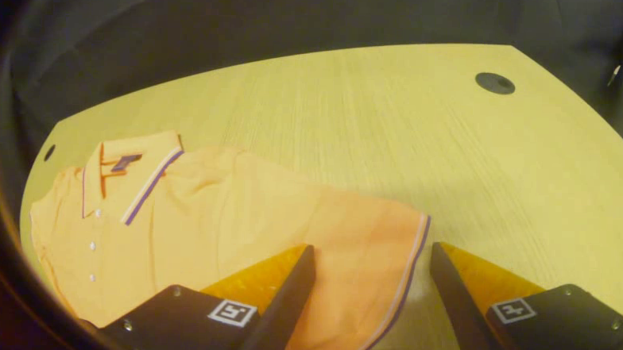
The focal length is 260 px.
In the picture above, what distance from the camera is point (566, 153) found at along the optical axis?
5.72 inches

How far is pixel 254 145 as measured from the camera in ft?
0.741

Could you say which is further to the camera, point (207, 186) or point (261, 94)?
point (261, 94)

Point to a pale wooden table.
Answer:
(419, 151)

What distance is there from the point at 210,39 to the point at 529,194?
18.88 inches

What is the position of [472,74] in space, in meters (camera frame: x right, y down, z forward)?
(0.194, -0.139, 0.242)

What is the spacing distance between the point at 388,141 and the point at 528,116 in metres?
0.160

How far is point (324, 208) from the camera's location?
0.174 meters

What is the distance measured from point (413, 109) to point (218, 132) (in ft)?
0.648

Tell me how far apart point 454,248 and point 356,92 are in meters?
0.199

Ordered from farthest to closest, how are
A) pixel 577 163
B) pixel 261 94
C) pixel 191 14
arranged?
pixel 191 14 > pixel 261 94 > pixel 577 163

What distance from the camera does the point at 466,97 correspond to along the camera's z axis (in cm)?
21.7

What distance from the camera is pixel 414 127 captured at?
0.204 m

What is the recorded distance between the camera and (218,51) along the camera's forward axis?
0.362m

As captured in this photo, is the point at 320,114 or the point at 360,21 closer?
the point at 320,114

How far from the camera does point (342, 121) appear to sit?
225 mm

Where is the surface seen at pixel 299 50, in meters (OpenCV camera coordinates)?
(-0.028, -0.221, 0.361)

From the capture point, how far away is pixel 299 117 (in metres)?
0.240
